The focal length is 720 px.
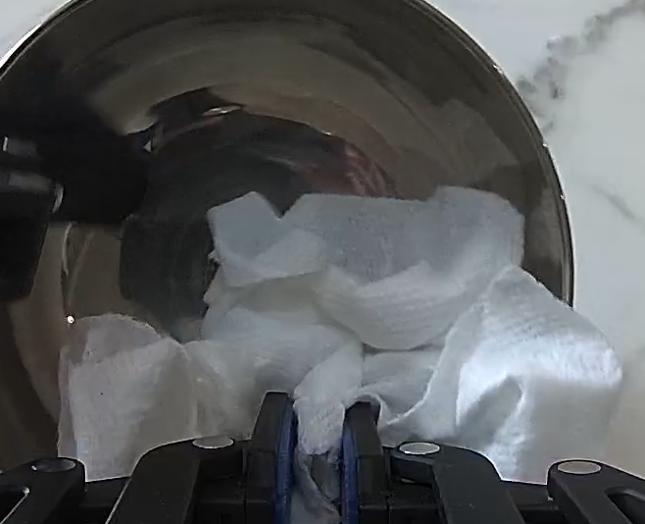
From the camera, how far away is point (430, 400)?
0.124m

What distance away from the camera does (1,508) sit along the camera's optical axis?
79 millimetres

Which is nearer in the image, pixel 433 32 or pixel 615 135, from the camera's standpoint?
pixel 433 32

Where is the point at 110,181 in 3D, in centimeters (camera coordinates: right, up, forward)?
(-4.3, 1.6, 14.4)

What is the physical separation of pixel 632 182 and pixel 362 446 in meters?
0.179

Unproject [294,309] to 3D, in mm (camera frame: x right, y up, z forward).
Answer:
(-5, -9, 143)

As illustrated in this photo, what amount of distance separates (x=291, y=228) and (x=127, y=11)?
0.054 metres

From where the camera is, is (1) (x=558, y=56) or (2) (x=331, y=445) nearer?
(2) (x=331, y=445)

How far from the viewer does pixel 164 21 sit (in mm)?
138

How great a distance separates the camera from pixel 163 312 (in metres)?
0.155

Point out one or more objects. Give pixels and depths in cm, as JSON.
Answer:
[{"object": "steel bowl", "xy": [323, 49], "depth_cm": 14.6}]

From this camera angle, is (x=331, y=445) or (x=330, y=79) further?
(x=330, y=79)

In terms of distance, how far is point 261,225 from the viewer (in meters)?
0.150

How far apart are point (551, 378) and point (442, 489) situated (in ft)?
0.117

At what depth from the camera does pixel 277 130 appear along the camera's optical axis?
0.506 feet

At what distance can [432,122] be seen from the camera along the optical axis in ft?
0.485

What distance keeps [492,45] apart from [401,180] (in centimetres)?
15.2

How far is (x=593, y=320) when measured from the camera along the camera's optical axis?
0.712ft
